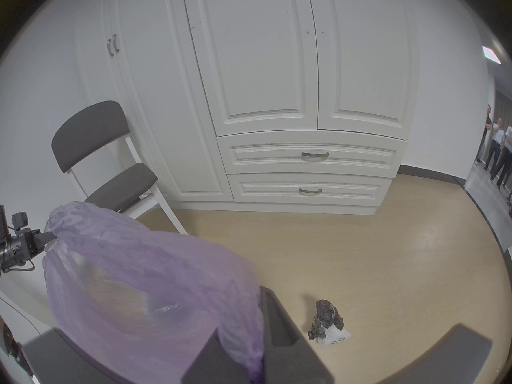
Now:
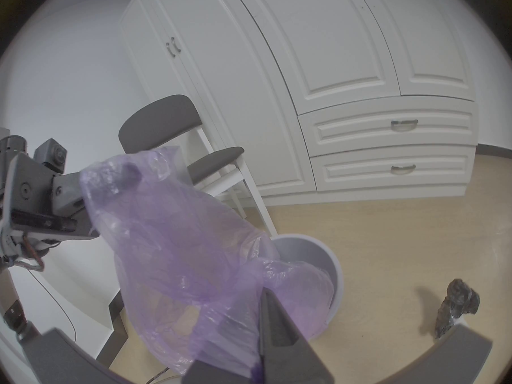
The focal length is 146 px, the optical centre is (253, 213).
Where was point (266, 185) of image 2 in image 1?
[191, 192]
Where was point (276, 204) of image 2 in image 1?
[199, 208]
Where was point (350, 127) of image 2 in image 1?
[263, 154]
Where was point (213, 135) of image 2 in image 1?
[141, 141]
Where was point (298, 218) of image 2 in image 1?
[217, 225]
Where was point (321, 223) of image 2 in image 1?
[234, 231]
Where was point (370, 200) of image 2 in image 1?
[281, 212]
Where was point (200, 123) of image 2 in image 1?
[128, 131]
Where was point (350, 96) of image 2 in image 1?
[266, 125]
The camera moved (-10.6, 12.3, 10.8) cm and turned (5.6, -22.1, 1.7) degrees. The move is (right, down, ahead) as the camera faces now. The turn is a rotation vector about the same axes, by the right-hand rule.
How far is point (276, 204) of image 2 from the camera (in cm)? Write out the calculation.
Match in image 1: (199, 208)
Lens distortion: small
Without the rotation = (199, 208) rotated by (-5.6, 22.1, -1.7) degrees = (258, 223)
Disparity in y = 223 - 204 = 19 px
Pixels from centre = 223 - 213 = 10 px
Depth = (focal length × move down - pixels from centre × move ahead) / disparity = (146 × 12.3 - 10 × 10.8) / 19 = (1795.8 - 108) / 19 = 1687.8 / 19 = 88.8 cm
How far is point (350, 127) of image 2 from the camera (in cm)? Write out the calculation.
Match in image 1: (263, 154)
Lens distortion: too large to triangulate
Depth by eye ≈ 43.3 cm
